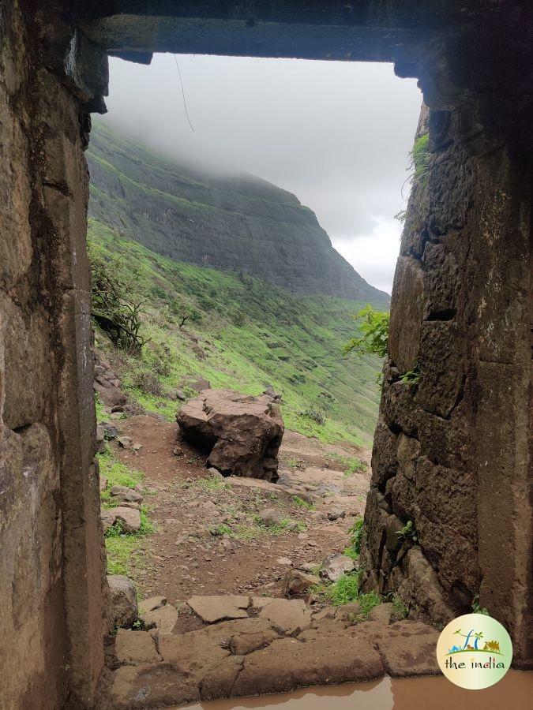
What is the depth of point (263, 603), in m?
3.955
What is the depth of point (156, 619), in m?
3.675
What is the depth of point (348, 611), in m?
3.422
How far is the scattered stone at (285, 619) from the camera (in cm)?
354.5
